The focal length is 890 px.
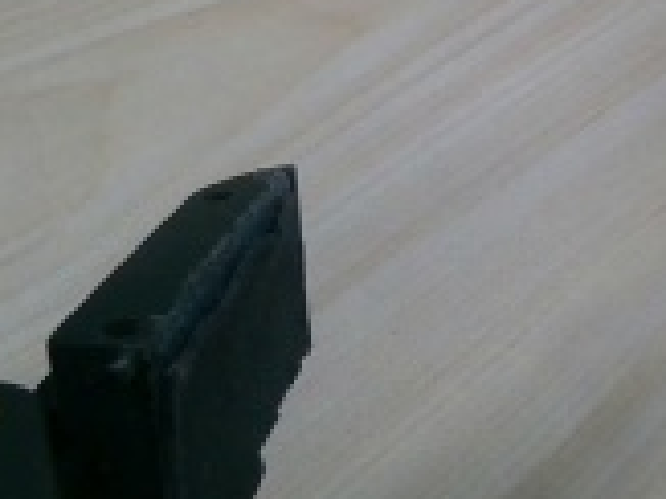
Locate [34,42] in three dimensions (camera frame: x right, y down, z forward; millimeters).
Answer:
(-58, -42, 191)

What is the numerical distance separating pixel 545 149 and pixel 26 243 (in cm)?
9.8

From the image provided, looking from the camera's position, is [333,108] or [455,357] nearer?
[455,357]

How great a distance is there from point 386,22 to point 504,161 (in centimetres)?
4.4

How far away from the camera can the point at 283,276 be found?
0.10m

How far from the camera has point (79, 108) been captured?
0.600 ft

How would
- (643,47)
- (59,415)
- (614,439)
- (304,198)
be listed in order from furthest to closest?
1. (643,47)
2. (304,198)
3. (614,439)
4. (59,415)

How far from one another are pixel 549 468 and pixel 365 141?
0.240 feet

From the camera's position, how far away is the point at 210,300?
0.08 meters

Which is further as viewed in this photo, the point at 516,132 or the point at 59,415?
the point at 516,132

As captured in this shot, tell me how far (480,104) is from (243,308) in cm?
11.4

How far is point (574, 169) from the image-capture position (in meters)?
0.18

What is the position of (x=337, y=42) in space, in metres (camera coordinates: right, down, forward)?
(0.001, -0.045, 0.194)

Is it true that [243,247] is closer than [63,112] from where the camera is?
Yes

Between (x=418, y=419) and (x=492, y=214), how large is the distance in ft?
0.14

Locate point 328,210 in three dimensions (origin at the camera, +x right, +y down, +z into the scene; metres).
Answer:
(0.000, -0.007, 0.172)

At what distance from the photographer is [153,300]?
0.08 metres

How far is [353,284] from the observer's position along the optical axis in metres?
0.16

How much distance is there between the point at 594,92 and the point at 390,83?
0.04 metres

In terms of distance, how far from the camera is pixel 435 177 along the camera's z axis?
0.18 metres

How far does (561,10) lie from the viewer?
202 mm

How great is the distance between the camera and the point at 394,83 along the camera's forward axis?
18.9cm

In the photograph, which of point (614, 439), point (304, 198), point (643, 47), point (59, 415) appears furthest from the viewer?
point (643, 47)
